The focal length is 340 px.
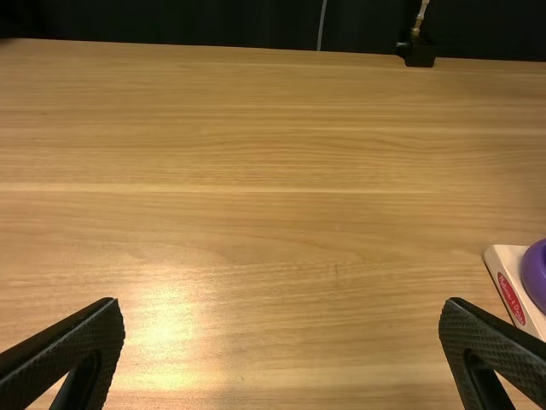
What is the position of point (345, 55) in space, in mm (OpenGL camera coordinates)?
(117, 249, -561)

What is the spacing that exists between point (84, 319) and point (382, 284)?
212 millimetres

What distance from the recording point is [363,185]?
322 mm

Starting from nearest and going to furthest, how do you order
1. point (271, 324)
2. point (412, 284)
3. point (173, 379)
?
point (173, 379) < point (271, 324) < point (412, 284)

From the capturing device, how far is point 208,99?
1.399 feet

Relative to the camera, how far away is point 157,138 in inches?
14.08

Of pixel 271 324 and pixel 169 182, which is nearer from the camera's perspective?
pixel 271 324

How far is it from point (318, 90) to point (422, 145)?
0.532ft

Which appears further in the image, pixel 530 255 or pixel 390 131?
pixel 390 131

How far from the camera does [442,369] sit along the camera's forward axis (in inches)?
7.97

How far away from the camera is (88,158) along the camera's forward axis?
328 mm

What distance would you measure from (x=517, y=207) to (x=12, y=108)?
0.552 meters

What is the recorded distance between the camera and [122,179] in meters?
0.308

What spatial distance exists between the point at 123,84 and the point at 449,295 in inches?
17.55

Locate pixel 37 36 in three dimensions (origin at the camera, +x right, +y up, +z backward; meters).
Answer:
(-0.406, 0.284, -0.562)

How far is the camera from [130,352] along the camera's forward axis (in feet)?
0.654

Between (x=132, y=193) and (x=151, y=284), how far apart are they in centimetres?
10.0

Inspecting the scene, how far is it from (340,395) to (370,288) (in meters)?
0.078

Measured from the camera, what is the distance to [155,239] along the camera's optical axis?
10.28 inches

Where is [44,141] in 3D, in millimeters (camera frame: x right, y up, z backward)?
(-240, 64, -343)

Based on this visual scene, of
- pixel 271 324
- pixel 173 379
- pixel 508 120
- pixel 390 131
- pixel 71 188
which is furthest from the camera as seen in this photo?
pixel 508 120

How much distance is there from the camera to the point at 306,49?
1.911 ft

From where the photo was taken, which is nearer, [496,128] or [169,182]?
[169,182]
